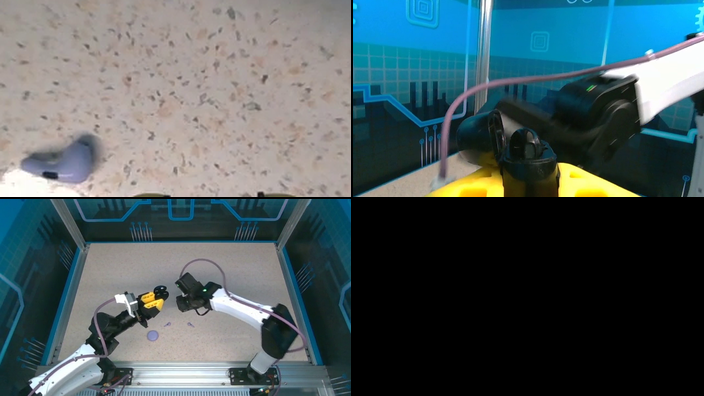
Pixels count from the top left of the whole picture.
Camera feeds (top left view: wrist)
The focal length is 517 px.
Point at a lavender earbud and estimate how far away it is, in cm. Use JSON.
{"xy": [63, 160], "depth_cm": 21.1}
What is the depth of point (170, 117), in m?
0.21
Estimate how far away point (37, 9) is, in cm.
22.5
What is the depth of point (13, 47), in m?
0.23
